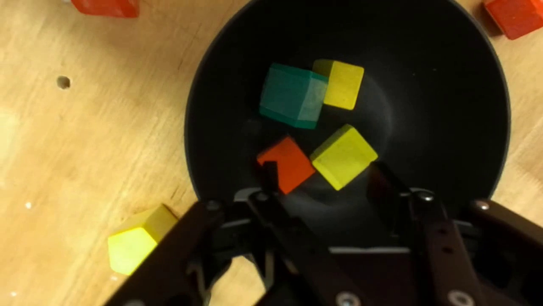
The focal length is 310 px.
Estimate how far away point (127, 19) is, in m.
0.214
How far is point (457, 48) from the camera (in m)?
0.165
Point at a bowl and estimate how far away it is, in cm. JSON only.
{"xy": [453, 110], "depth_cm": 18.6}
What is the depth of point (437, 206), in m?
0.117
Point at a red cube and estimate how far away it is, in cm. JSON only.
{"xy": [294, 165], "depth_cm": 21.0}
